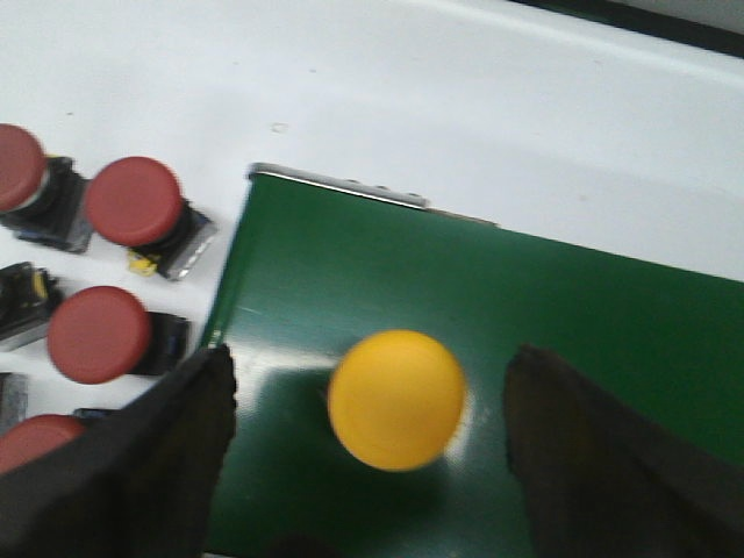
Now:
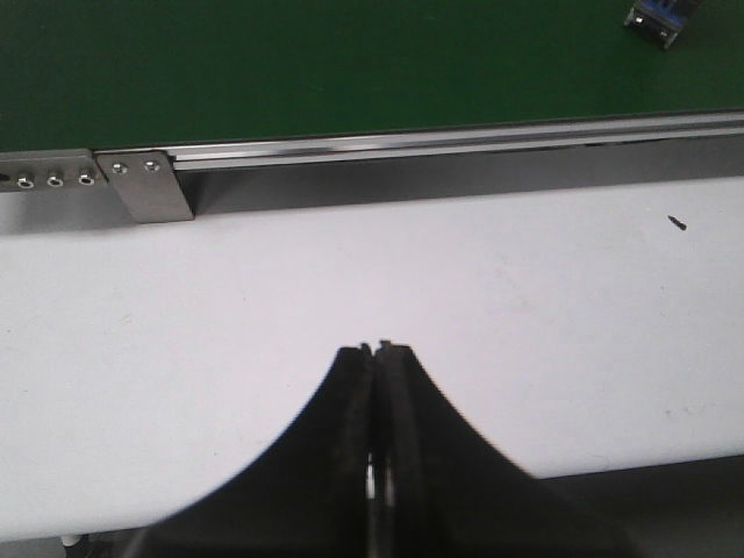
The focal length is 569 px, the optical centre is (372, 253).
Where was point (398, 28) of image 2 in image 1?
out of view
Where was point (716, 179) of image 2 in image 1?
out of view
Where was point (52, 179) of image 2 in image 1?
out of view
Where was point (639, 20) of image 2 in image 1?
out of view
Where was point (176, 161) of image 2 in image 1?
out of view
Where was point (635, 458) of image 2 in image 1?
out of view
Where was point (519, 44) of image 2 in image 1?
out of view
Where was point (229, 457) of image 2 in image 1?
out of view
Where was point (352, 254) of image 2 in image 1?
out of view
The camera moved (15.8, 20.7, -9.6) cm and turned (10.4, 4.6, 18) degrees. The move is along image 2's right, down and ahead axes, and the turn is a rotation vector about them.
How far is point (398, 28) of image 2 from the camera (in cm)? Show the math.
Same point in image 1: out of view, so can't triangulate
Estimated depth ≈ 32.7 cm
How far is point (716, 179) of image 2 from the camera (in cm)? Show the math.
Same point in image 1: out of view, so can't triangulate
Estimated depth ≈ 37.8 cm
